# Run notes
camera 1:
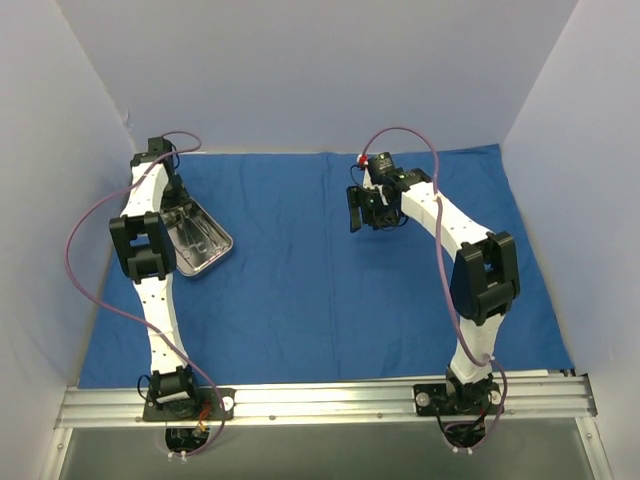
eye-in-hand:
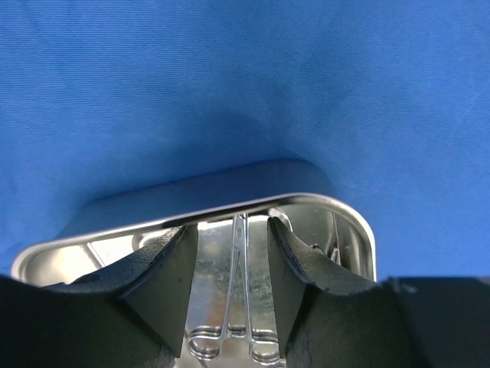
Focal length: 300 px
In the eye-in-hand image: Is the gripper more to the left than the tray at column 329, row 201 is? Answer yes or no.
Yes.

